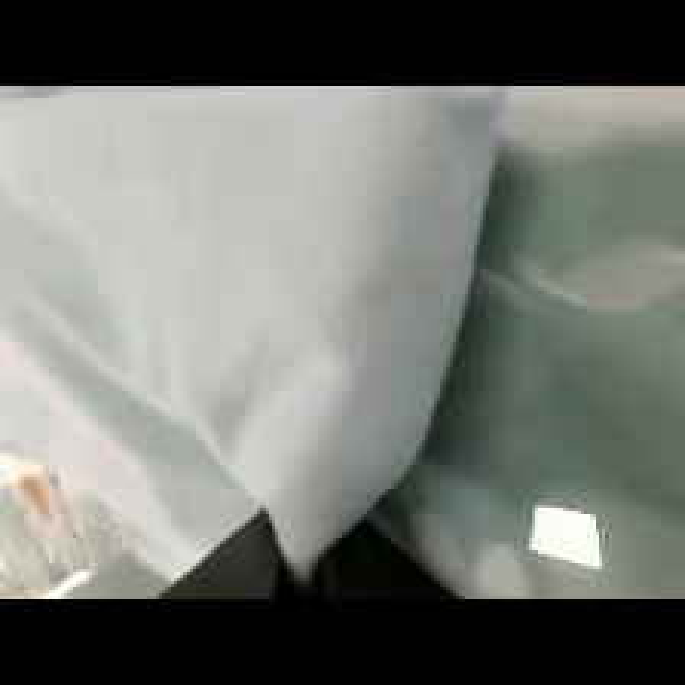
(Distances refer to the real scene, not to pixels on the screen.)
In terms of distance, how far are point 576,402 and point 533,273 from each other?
0.025 meters

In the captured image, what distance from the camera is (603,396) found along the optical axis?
0.395ft

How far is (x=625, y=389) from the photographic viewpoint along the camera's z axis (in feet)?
0.383

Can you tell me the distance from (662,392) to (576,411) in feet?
0.054

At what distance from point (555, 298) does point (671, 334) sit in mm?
19

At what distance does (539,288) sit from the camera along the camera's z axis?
0.395 feet

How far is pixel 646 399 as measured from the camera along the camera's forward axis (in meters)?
0.115

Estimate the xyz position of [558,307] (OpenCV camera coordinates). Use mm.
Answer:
(44, -12, 119)

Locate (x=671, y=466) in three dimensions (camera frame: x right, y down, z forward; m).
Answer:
(0.062, 0.014, 0.117)

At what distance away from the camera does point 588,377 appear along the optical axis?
4.76 inches

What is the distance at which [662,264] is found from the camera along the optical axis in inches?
4.06

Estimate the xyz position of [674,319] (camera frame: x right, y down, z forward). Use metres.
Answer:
(0.057, -0.009, 0.106)

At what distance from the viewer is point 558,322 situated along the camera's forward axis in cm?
12.1

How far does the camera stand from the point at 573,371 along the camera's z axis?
123 mm

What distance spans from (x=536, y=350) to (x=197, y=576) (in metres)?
0.079

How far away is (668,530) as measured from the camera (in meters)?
0.123

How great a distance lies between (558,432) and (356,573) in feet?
0.160

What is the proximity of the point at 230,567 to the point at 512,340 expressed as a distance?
7.1 cm
